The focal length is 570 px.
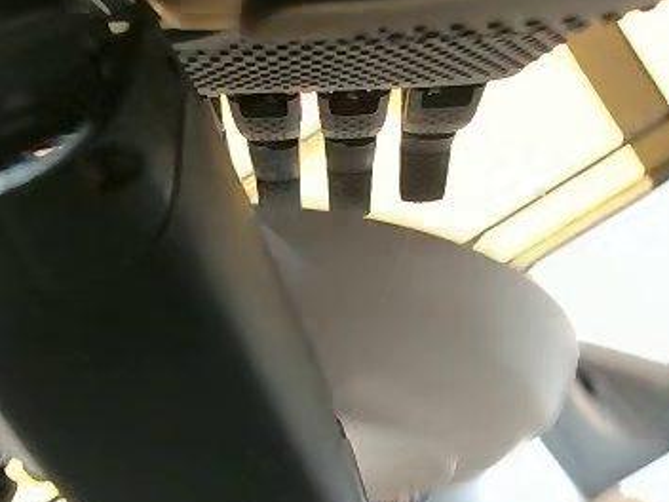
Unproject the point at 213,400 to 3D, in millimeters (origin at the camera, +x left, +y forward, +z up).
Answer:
(13, 62, -17)

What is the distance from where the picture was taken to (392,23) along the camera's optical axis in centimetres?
6.5

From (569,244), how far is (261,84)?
0.74 m

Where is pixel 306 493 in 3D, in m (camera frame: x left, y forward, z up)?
(0.004, 0.075, -0.033)

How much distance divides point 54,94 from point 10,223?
0.01m

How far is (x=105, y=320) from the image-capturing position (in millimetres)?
54

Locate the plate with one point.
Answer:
(438,343)

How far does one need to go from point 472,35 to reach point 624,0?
0.01 metres

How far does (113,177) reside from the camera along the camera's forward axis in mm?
50

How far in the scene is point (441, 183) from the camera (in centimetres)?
16.3

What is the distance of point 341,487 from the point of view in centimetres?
8.2

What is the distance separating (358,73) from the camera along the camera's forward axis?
3.28 inches

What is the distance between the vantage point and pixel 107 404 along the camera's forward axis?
58 millimetres

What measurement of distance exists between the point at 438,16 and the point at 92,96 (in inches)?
1.41

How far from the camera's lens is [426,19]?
64 millimetres
